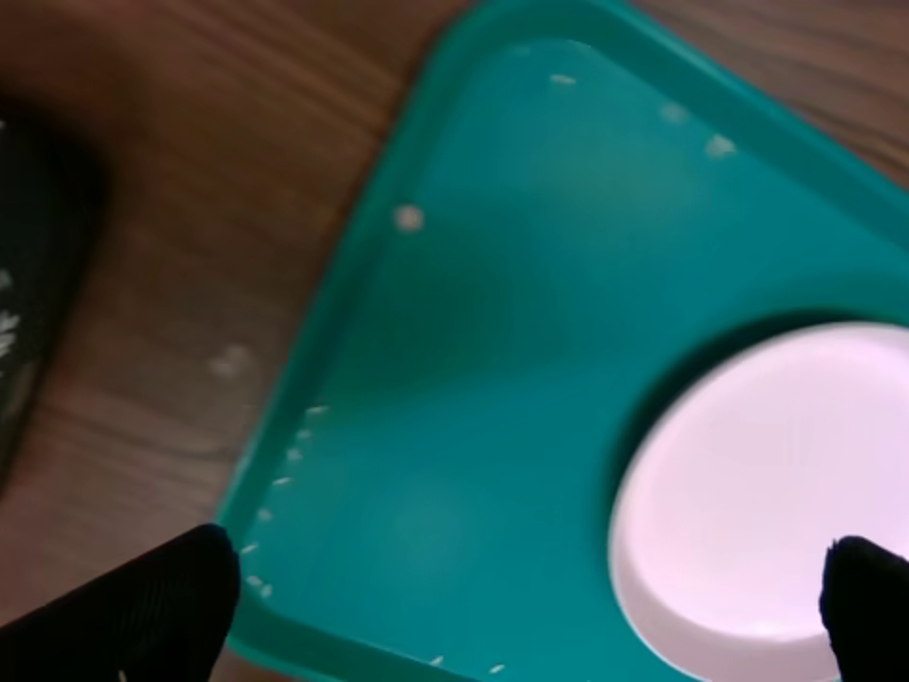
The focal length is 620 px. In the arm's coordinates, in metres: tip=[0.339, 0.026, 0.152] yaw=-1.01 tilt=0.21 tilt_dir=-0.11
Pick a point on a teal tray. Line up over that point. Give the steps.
Teal tray: pixel (493, 341)
Going straight down, the gripper lands at: (479, 313)
Gap right in the picture ≈ 0.006 m
Gap up in the picture ≈ -0.012 m
Picture right, in the arm's axes = (cos(yaw), sin(yaw)) = (cos(-1.01), sin(-1.01)) = (0.532, -0.847)
Picture up, in the arm's axes = (-sin(yaw), cos(yaw)) = (0.847, 0.532)
Move = gap right × picture right + gap up × picture up = 0.006 × (0.532, -0.847) + (-0.012) × (0.847, 0.532) = (-0.007, -0.011) m
New position = tip + move = (0.339, 0.026) + (-0.007, -0.011) = (0.332, 0.015) m
Distance to move = √((-0.007)² + (-0.011)²) = 0.013 m
Lined up before moving (within 0.02 m)? 0.013 < 0.02, so yes
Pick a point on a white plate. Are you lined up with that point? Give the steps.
White plate: pixel (815, 493)
Going straight down, the gripper lands at: (479, 313)
Gap right in the picture ≈ 0.155 m
Gap up in the picture ≈ -0.089 m
Picture right, in the arm's axes = (cos(yaw), sin(yaw)) = (cos(-1.01), sin(-1.01)) = (0.532, -0.847)
Picture up, in the arm's axes = (-sin(yaw), cos(yaw)) = (0.847, 0.532)
Move = gap right × picture right + gap up × picture up = 0.155 × (0.532, -0.847) + (-0.089) × (0.847, 0.532) = (0.007, -0.179) m
New position = tip + move = (0.339, 0.026) + (0.007, -0.179) = (0.346, -0.153) m
Distance to move = √(0.007² + (-0.179)²) = 0.179 m
Lined up (within 0.02 m)? 0.179 ≥ 0.02, so no
